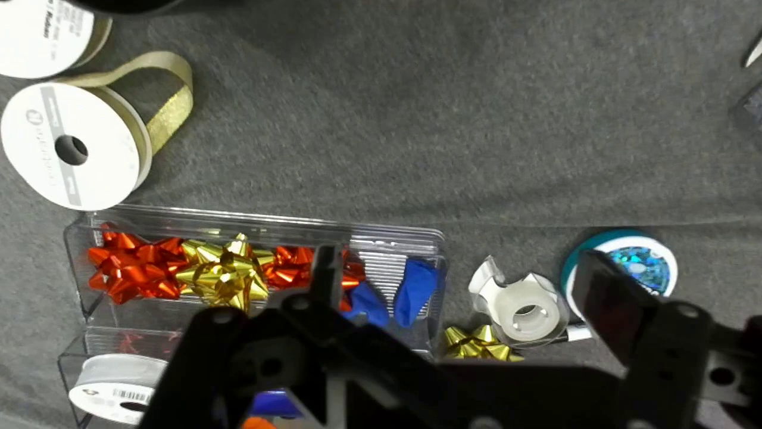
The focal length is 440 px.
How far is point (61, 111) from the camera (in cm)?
25.9
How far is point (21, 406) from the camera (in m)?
0.397
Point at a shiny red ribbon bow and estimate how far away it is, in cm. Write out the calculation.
Pixel: (139, 264)
Edges: (90, 259), (173, 275)
Span in the image = √((173 − 90)² + (275 − 259)²) = 85 px
Physical span ≈ 5.6 cm
Distance from the camera = focal length × physical span / span in the image = 440 × 5.6 / 85 = 29.0 cm
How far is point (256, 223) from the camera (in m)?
0.315
